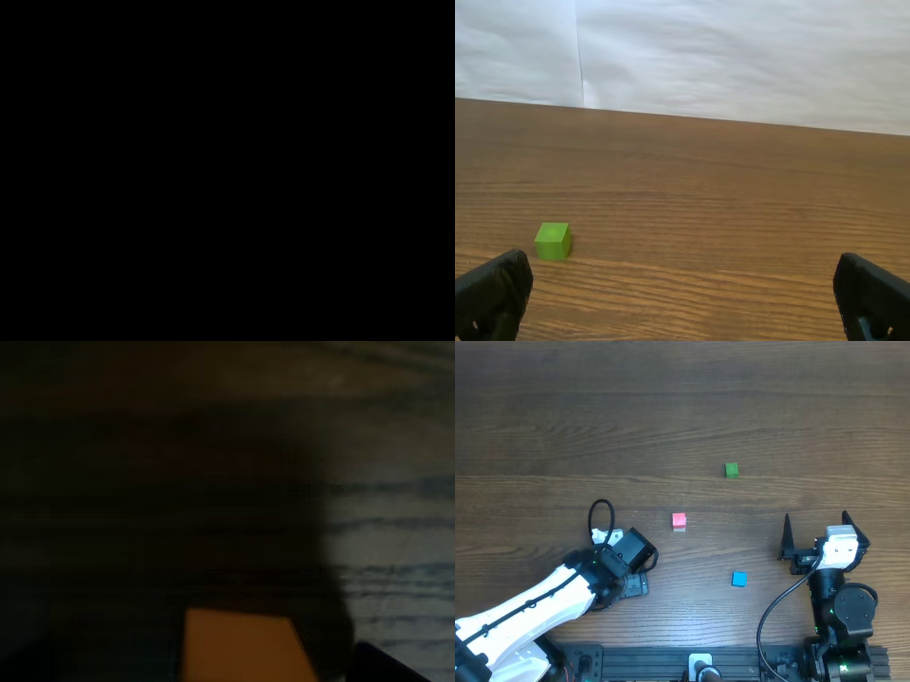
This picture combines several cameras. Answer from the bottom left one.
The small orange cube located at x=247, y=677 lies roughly 3.0 centimetres from the fingertips.
